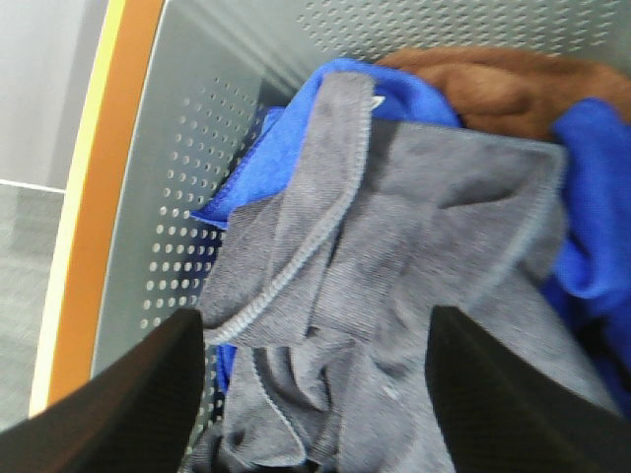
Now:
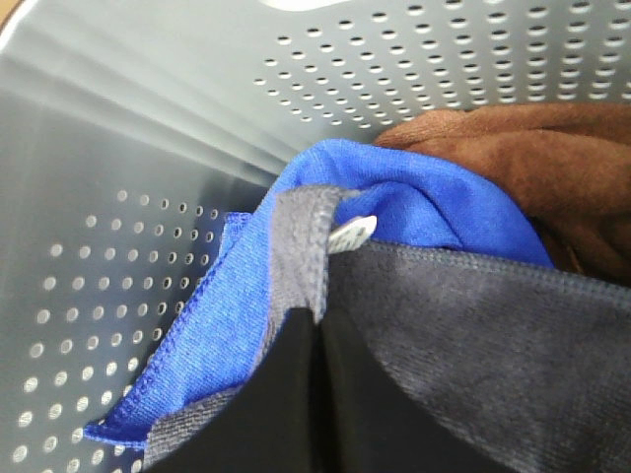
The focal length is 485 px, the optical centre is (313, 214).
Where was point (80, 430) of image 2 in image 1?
[188, 212]
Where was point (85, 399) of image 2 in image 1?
[191, 194]
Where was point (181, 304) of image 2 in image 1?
[239, 159]
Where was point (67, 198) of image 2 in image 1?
[192, 73]
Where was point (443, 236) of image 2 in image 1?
[408, 118]
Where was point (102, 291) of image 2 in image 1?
[203, 134]
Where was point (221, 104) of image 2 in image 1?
[274, 31]
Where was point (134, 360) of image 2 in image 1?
[214, 183]
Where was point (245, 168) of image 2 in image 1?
[280, 80]
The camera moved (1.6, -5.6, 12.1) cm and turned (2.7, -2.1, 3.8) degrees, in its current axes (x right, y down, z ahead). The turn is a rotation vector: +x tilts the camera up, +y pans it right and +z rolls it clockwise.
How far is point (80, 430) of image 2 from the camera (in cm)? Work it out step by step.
In image 1: (188, 212)
Lens distortion: small
With the camera's turn undone = (188, 212) rotated by (-2.7, 2.1, -3.8) degrees = (208, 242)
Shift in y = 242 − 430 = -188 px
Pixels from centre = 242 − 214 = 28 px
Depth = (focal length × move down − pixels from centre × move ahead) ÷ shift = (485 × (-5.6) − 28 × 12.1) ÷ (-188) = (-2716 − 338.8) ÷ (-188) = -3054.8 ÷ (-188) = 16.2 cm
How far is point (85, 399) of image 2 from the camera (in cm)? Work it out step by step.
In image 1: (191, 194)
Lens distortion: small
With the camera's turn undone = (191, 194) rotated by (-2.7, 2.1, -3.8) degrees = (209, 224)
Shift in y = 224 − 399 = -175 px
Pixels from centre = 224 − 214 = 10 px
Depth = (focal length × move down − pixels from centre × move ahead) ÷ shift = (485 × (-5.6) − 10 × 12.1) ÷ (-175) = (-2716 − 121) ÷ (-175) = -2837 ÷ (-175) = 16.2 cm
